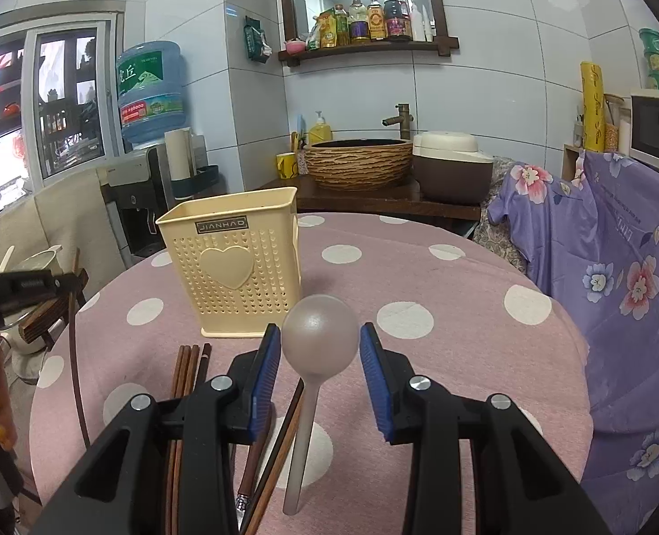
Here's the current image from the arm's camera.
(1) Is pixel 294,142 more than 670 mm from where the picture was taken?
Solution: yep
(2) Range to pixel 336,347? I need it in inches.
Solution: 4.9 in
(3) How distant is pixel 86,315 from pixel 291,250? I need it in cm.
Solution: 42.2 cm
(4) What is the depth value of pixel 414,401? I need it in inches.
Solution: 2.7 in
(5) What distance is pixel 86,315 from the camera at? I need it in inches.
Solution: 13.8 in
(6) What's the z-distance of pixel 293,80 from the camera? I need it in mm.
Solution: 1069 mm
